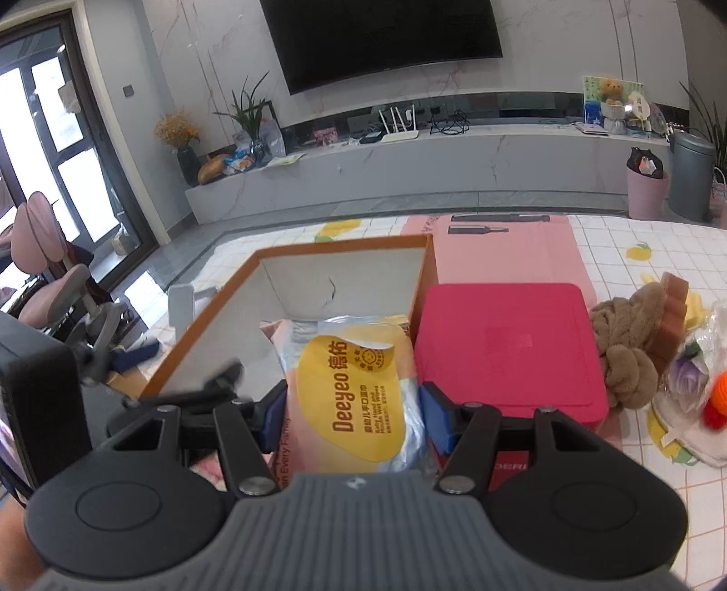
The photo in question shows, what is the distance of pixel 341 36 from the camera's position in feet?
4.47

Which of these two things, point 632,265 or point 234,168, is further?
point 234,168

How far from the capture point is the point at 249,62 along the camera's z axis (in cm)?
164.7

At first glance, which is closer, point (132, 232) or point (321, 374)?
point (321, 374)

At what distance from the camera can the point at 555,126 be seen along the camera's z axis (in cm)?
134.4

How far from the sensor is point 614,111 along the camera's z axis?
111.3 centimetres

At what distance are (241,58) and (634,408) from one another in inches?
93.72

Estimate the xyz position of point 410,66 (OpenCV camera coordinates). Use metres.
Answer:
(0.277, -1.262, 1.461)

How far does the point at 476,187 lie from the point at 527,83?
0.67m

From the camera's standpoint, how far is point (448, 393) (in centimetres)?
18.1

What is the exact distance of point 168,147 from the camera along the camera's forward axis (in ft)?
6.97

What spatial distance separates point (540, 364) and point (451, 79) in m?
1.80

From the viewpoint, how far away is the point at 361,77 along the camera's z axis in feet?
5.18

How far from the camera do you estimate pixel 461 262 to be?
46.1 cm

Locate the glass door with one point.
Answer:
(41,150)

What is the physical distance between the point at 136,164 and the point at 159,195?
12.55 inches

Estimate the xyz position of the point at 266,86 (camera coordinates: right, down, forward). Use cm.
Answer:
(-56.9, -136.2, 174.1)

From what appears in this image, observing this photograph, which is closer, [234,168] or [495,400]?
[495,400]
